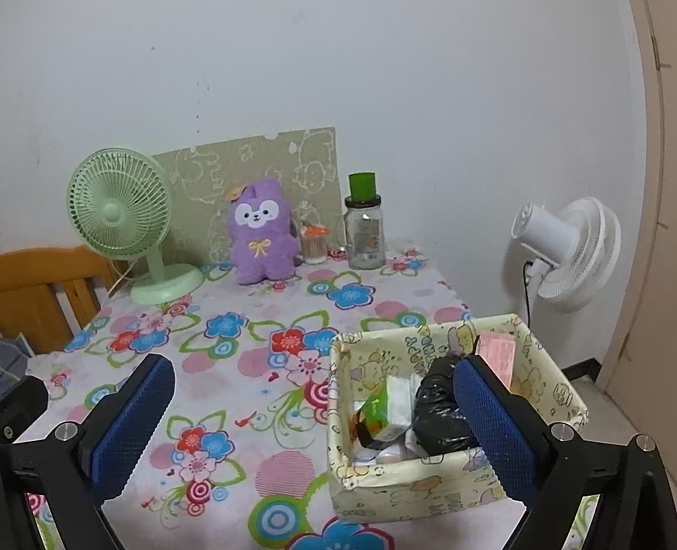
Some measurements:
[request] Of point <186, 435> and point <515, 182>, which lies nearer to the camera?
[reply] point <186, 435>
[request] Need to know if point <297, 522> is further from the camera than point <436, 292>. Answer yes or no.
[reply] no
[request] I'd like the distance from the camera to point <294, 188>.
[reply] 0.752 m
[request] Going by depth from the camera, is point <522, 447> the nearer one relative to point <578, 407>? Answer yes or no.
[reply] yes
[request] Can you measure point <294, 188> to point <522, 447>?
[reply] 0.737 m
